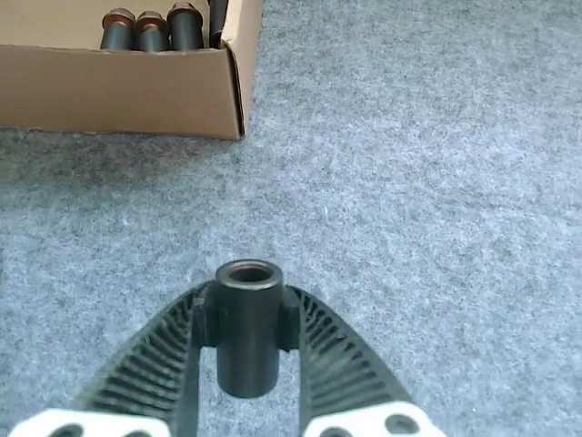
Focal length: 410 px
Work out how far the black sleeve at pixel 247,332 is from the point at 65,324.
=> About 0.119 m
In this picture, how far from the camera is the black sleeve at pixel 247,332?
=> About 0.111 m
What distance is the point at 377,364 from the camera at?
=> About 0.090 m
